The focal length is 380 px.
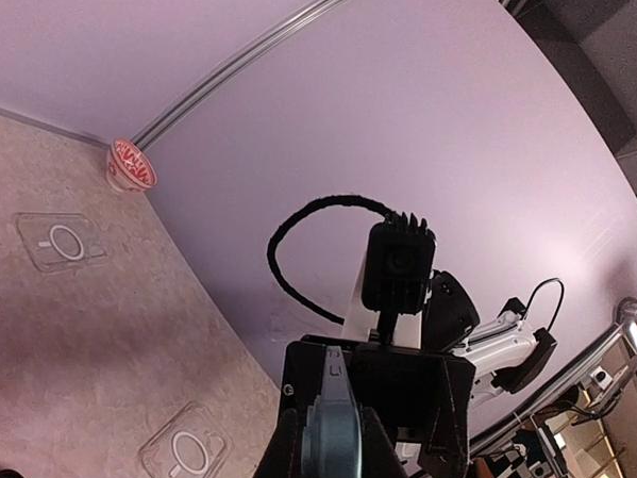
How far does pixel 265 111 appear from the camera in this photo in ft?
2.532

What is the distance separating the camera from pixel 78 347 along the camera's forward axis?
0.324 m

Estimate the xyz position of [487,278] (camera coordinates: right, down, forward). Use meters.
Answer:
(0.353, 0.083, 0.730)

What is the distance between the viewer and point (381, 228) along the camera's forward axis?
7.63 inches

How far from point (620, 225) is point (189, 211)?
100.7cm

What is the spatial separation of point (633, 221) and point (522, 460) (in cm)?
64.8

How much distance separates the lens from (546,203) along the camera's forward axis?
0.717 meters

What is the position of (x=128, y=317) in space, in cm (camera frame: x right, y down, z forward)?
(-24.6, 10.2, 43.7)

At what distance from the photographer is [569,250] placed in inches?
27.98

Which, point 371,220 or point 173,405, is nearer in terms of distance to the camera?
point 173,405

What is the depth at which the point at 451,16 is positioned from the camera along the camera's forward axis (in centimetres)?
73.4

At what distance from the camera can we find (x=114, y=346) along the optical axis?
380mm

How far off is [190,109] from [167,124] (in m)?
0.063

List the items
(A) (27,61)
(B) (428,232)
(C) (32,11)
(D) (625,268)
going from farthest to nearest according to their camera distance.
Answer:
1. (D) (625,268)
2. (A) (27,61)
3. (C) (32,11)
4. (B) (428,232)

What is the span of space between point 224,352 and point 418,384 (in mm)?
471

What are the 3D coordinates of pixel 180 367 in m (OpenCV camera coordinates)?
(-0.189, 0.176, 0.470)

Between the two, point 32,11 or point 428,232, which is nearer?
point 428,232

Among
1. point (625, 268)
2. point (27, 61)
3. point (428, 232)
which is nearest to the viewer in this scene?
point (428, 232)

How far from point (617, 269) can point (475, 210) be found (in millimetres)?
411

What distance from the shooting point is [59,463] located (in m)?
0.214

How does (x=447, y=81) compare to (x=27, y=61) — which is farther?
(x=447, y=81)

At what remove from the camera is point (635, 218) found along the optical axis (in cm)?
69.1

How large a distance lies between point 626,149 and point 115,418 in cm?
346.7
